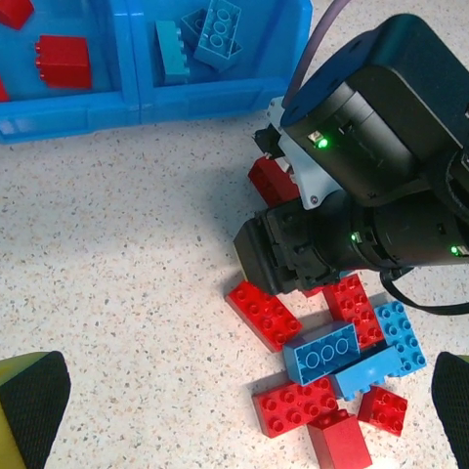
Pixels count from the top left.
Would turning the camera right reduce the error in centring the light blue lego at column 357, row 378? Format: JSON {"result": "yes"}
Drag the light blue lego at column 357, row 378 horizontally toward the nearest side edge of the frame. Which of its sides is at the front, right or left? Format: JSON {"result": "right"}
